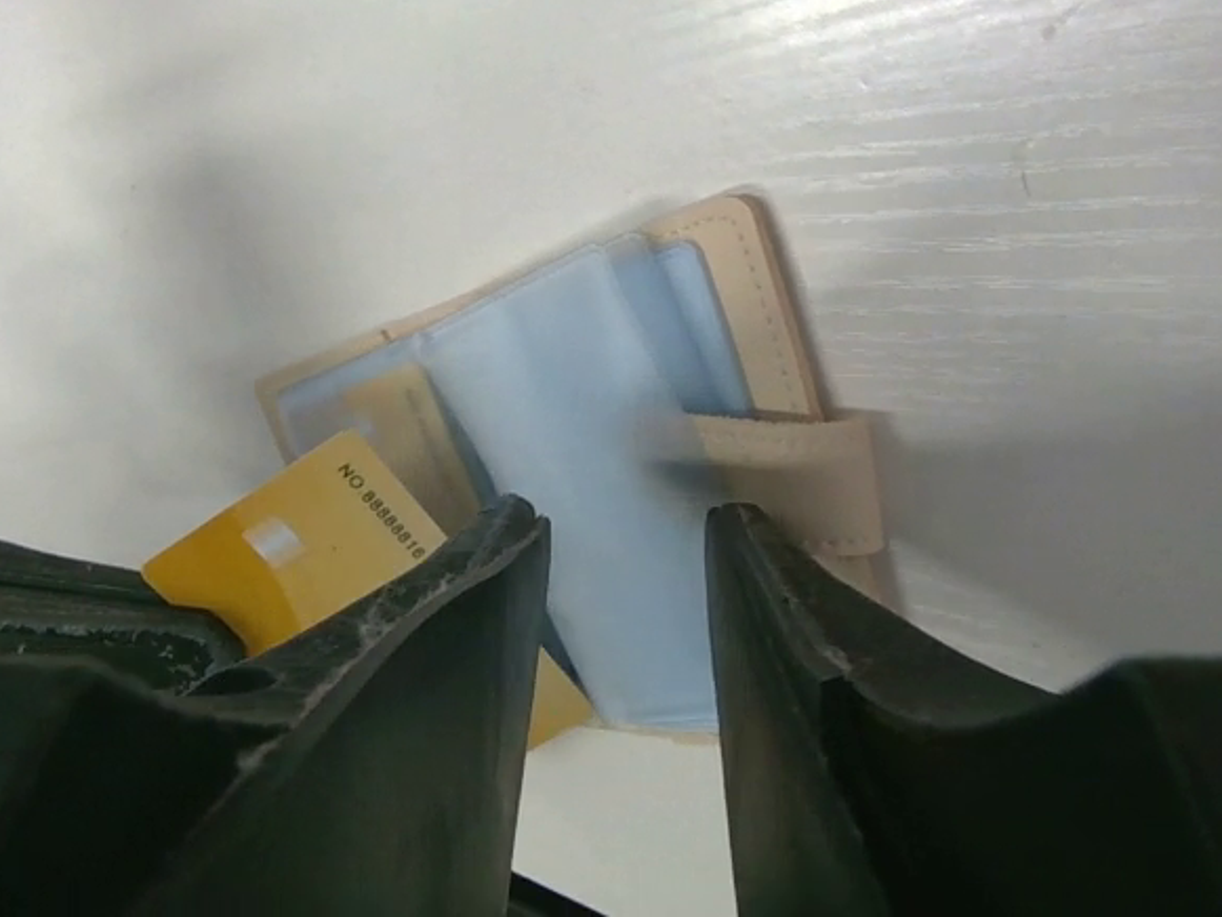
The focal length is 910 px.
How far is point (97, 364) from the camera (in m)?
0.31
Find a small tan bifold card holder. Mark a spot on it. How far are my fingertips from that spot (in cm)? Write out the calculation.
Where the fingertips would meet: at (623, 520), depth ≈ 14.9 cm
Small tan bifold card holder: at (629, 343), depth ≈ 16.9 cm
Ahead = object depth − fingertip depth = 16.9 − 14.9 = 2.0 cm
Right of the fingertips ≈ 0.1 cm
Down from the fingertips ≈ -3.0 cm
Distance = √(ahead² + right² + down²) = √(2.0² + 0.1² + (-3.0)²) = 3.6 cm
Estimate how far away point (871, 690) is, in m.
0.07
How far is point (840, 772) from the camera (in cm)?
6.3
